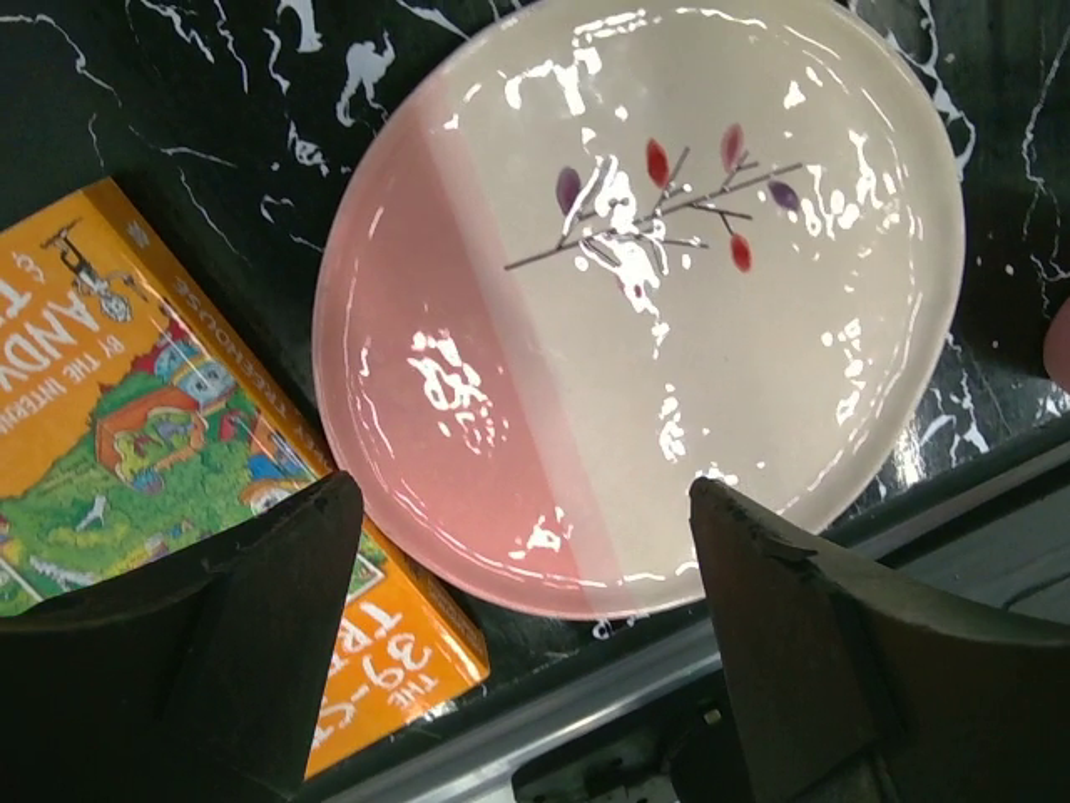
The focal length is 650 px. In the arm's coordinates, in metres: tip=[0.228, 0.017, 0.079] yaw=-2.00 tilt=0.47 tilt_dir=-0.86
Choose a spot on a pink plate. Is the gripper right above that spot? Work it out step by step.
Pink plate: pixel (644, 251)
Where the gripper would land: (490, 386)
Offset right in the image: about 0.047 m
Offset up in the image: about 0.040 m
Image right, in the arm's axes = (cos(yaw), sin(yaw)) = (cos(-2.00), sin(-2.00)) = (-0.416, -0.909)
Image up, in the arm's axes = (-sin(yaw), cos(yaw)) = (0.909, -0.416)
Move = offset right * image right + offset up * image up = 0.047 * (-0.416, -0.909) + 0.040 * (0.909, -0.416) = (0.017, -0.059) m
Target = tip + move = (0.228, 0.017) + (0.017, -0.059) = (0.245, -0.042) m
Length of the move = sqrt(0.017^2 + (-0.059)^2) = 0.061 m
Lined up (within 0.02 m)? 0.061 >= 0.02, so no
